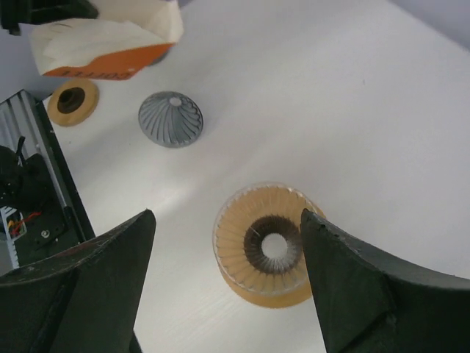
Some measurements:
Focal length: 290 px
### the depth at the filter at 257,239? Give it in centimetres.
29.7cm

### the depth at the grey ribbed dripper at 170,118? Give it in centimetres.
49.9cm

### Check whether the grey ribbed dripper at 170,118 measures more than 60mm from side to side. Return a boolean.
true

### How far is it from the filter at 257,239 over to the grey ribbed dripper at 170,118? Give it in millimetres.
294mm

